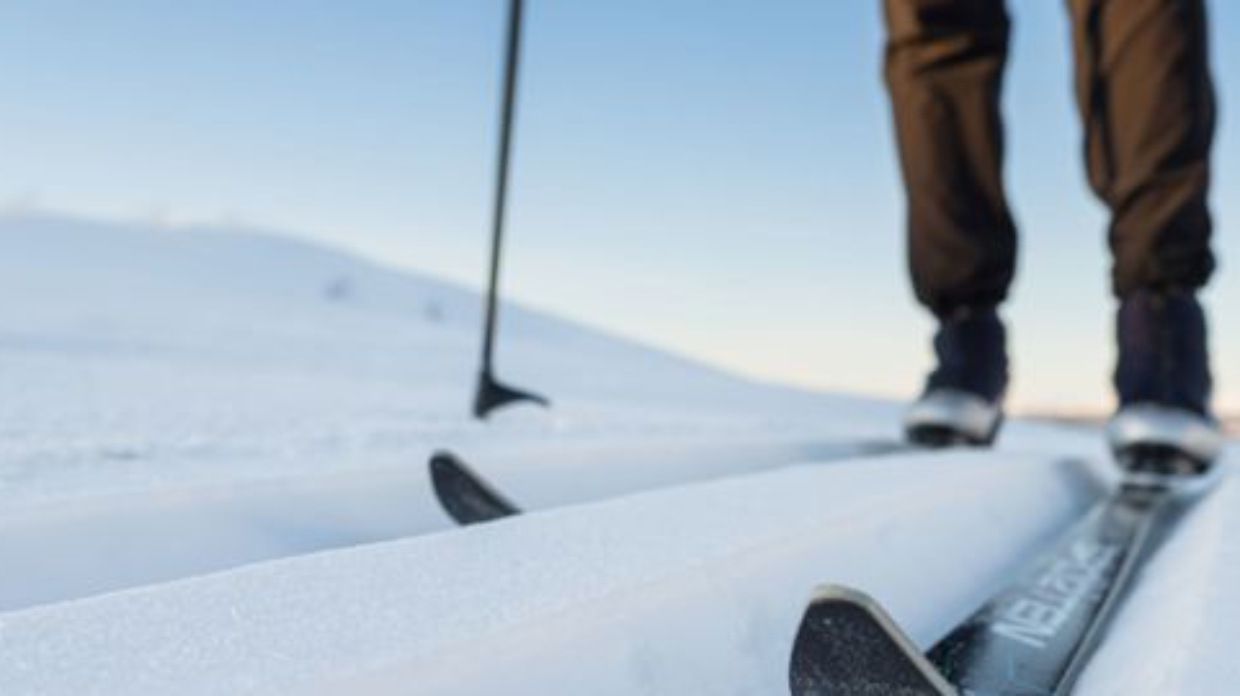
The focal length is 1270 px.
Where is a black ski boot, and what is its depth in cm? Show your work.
Position in the image: (1163, 387)
Edges: (1161, 292), (1166, 478)
Size in the image = sqrt((1166 - 1161)**2 + (478 - 292)**2) = 186 px
True size ~ 18.0 cm
Distance from the camera = focal length * true size / size in the image = 1270 * 18.0 / 186 = 122.9 cm
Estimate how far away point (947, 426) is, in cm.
134.6
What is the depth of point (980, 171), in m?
1.384
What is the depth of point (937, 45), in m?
1.371
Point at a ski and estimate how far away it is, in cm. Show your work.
Position in the image: (627, 470)
Edges: (431, 491), (900, 444)
Size in the image = sqrt((900 - 431)**2 + (491 - 444)**2) = 471 px
True size ~ 36.9 cm
Distance from the camera = focal length * true size / size in the image = 1270 * 36.9 / 471 = 99.5 cm
